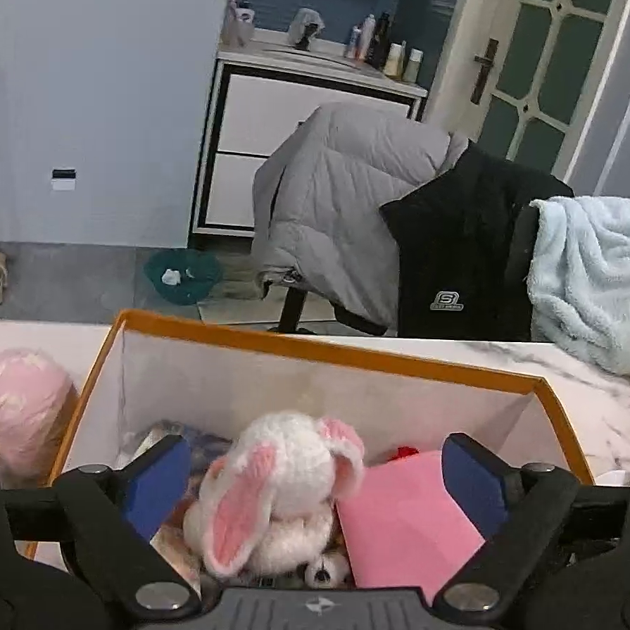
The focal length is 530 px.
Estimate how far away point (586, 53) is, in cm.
119.1
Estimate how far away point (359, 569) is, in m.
0.250
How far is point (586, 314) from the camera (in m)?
0.613
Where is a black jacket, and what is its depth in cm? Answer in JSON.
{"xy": [465, 267], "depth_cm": 80.1}
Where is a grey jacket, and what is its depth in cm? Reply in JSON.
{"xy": [324, 238], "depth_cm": 88.2}
